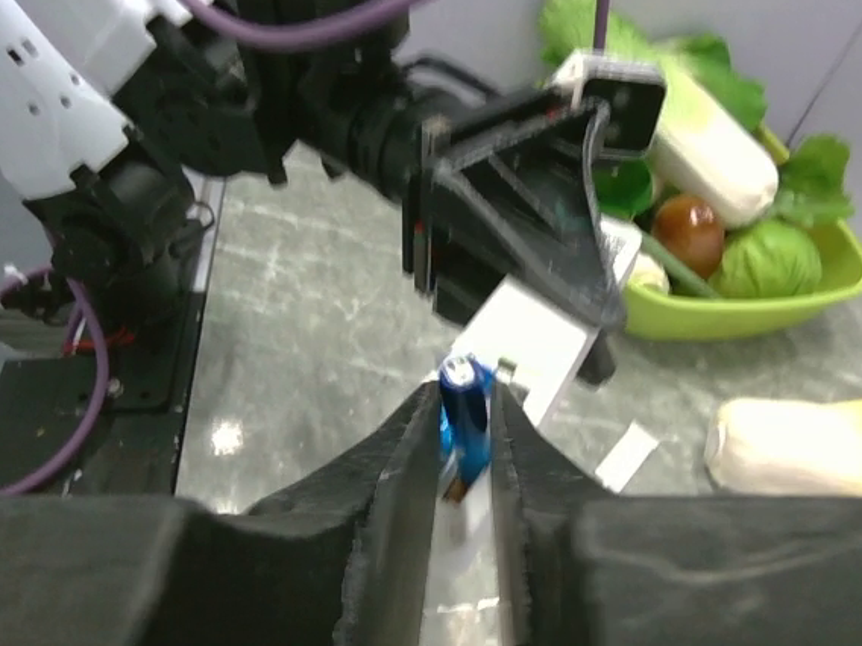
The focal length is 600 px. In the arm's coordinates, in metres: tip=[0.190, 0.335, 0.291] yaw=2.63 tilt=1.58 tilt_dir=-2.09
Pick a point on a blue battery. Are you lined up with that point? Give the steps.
Blue battery: at (465, 379)
Spot straight below the gripper: (463, 398)
Offset right in the image ≈ -0.001 m
Offset up in the image ≈ 0.000 m
Image right, in the arm's axes = (cos(yaw), sin(yaw)) = (cos(2.63), sin(2.63)) = (-0.872, 0.490)
Image up, in the arm's axes = (-sin(yaw), cos(yaw)) = (-0.490, -0.872)
Move = offset right × image right + offset up × image up = -0.001 × (-0.872, 0.490) + 0.000 × (-0.490, -0.872) = (0.001, 0.000) m
Target = tip + move = (0.190, 0.335) + (0.001, 0.000) = (0.191, 0.335) m
Distance to move = √(0.001² + 0.000²) = 0.001 m
Lined up (within 0.02 m)? 0.001 < 0.02, so yes
